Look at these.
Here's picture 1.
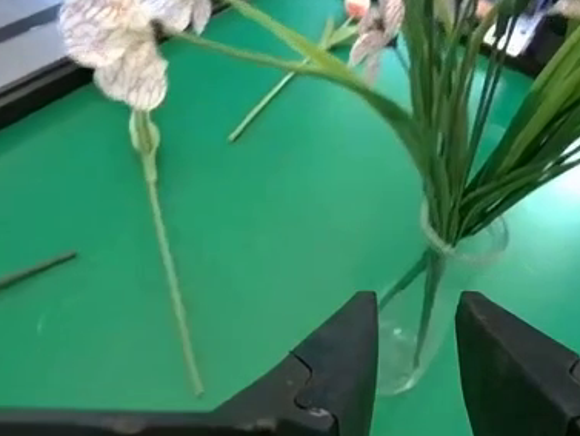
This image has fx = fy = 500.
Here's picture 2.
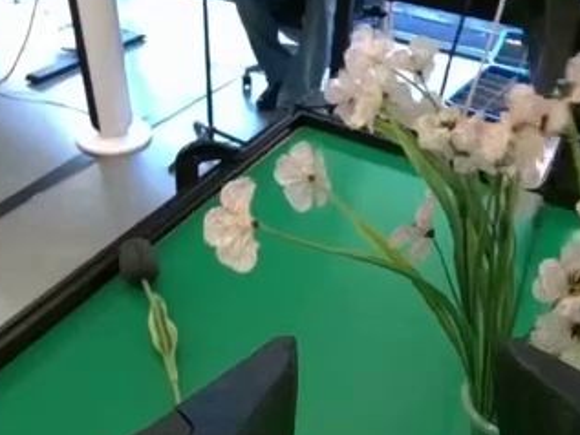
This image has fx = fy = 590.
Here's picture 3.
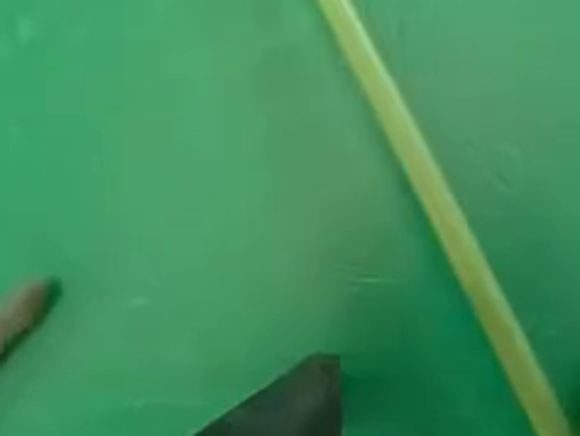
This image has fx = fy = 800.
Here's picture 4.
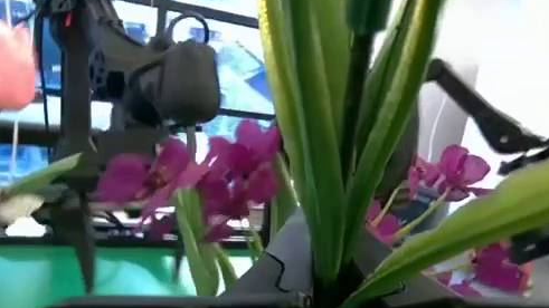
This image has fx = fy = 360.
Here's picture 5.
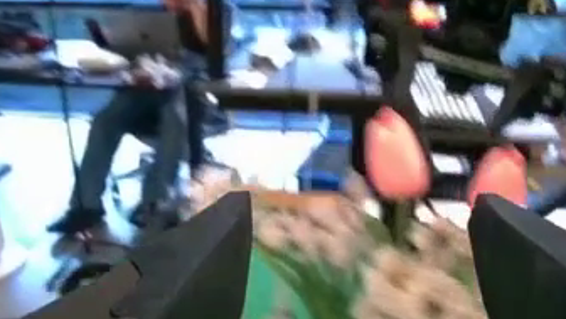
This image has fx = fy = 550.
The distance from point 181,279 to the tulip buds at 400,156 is 273 mm.
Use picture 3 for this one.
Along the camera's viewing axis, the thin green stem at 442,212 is 105 mm out.
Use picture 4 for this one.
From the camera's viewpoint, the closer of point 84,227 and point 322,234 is point 322,234.
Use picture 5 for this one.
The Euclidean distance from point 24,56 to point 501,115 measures 2567 mm.
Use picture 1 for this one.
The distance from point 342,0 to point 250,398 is 713 mm.
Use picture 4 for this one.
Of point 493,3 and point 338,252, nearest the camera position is point 338,252.
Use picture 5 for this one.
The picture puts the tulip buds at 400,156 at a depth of 331 mm.
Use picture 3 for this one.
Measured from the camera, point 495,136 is 105 mm away.
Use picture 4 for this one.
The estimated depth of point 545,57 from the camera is 2516 mm.
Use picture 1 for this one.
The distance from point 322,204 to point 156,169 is 137 mm.
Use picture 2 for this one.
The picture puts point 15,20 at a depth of 3586 mm.
